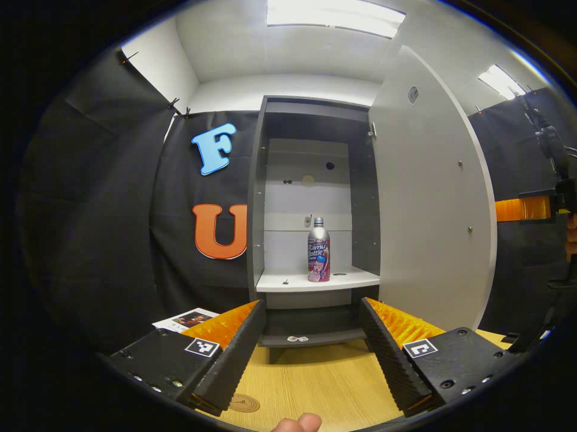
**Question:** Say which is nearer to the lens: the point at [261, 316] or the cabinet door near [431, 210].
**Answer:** For the point at [261, 316] versus the cabinet door near [431, 210], closer to the camera is the point at [261, 316].

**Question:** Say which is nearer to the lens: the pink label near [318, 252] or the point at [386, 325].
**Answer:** For the pink label near [318, 252] versus the point at [386, 325], closer to the camera is the point at [386, 325].

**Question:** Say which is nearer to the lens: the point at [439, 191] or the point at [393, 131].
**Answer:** For the point at [439, 191] versus the point at [393, 131], closer to the camera is the point at [439, 191].

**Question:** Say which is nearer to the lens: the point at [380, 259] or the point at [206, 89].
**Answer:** For the point at [380, 259] versus the point at [206, 89], closer to the camera is the point at [380, 259].

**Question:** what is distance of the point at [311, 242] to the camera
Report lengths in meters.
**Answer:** Relative to the camera, the point at [311, 242] sits at a depth of 0.508 m.

